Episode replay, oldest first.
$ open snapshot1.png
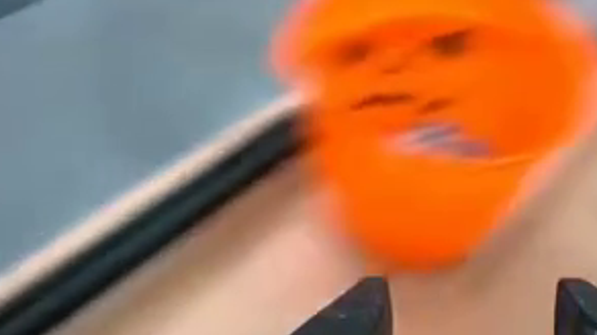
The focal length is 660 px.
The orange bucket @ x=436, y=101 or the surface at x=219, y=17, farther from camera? the surface at x=219, y=17
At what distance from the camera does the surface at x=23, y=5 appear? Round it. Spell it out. one hundred eighty-one centimetres
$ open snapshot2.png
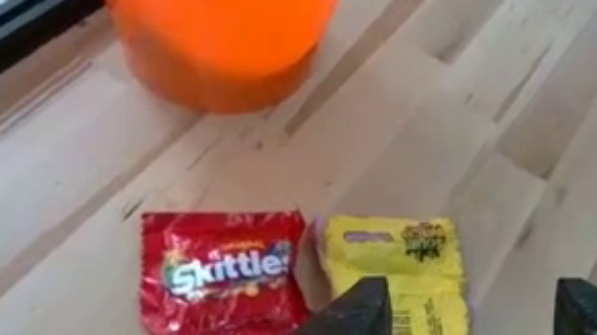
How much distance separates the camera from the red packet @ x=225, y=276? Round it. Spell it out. thirty-one centimetres
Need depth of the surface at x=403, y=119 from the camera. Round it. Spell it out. thirty-nine centimetres
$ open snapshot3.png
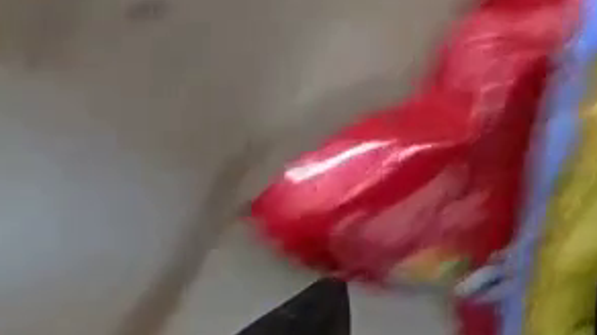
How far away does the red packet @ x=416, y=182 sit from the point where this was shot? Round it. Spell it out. nine centimetres
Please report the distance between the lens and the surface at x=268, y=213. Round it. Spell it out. ten centimetres
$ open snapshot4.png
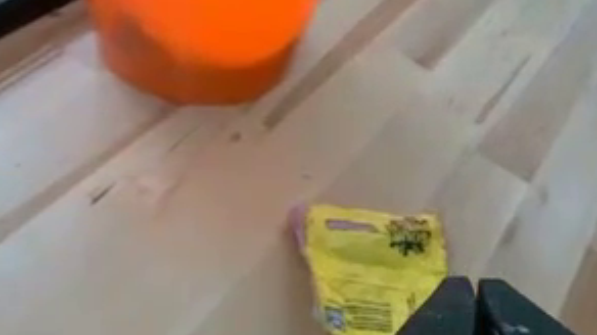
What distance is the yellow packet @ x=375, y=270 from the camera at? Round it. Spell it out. thirty centimetres
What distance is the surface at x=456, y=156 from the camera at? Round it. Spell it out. thirty-seven centimetres
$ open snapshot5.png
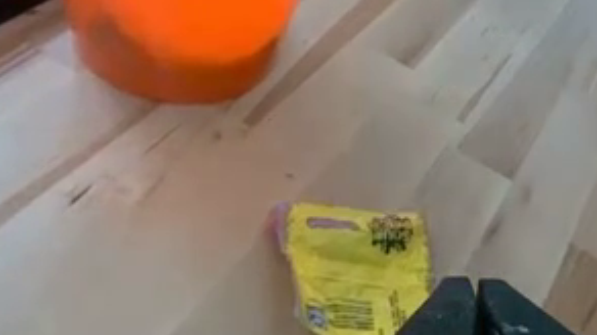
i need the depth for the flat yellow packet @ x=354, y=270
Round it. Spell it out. thirty centimetres
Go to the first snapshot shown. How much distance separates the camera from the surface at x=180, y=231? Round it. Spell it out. thirty-eight centimetres
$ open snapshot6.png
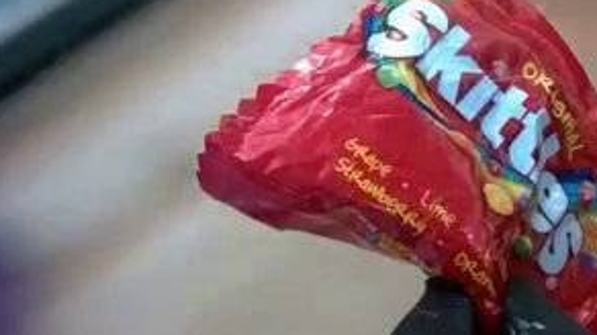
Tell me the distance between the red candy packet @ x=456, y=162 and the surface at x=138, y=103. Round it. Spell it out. twenty-four centimetres
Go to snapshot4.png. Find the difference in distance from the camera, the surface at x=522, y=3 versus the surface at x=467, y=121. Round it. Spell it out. ten centimetres
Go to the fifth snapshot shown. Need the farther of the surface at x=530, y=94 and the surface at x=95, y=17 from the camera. the surface at x=530, y=94
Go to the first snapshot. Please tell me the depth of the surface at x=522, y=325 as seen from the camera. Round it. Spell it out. thirty-five centimetres
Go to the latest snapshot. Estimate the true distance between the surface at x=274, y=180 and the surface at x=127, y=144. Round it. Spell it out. twenty-two centimetres
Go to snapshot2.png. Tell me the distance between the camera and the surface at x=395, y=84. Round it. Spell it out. forty-one centimetres
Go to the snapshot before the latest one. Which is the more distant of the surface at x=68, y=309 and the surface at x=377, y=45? the surface at x=377, y=45
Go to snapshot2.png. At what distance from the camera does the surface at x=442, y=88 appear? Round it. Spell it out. forty-one centimetres
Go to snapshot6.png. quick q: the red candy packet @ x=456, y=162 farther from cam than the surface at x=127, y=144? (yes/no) no
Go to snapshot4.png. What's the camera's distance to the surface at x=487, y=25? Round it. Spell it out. forty-six centimetres
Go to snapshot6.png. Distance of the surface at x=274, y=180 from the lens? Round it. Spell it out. ten centimetres
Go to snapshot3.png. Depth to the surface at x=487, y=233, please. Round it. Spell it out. nine centimetres
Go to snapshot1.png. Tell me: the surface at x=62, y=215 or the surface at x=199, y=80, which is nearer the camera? the surface at x=62, y=215
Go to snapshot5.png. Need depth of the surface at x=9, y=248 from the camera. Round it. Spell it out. thirty centimetres
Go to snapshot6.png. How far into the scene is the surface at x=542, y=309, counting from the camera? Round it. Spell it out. nine centimetres
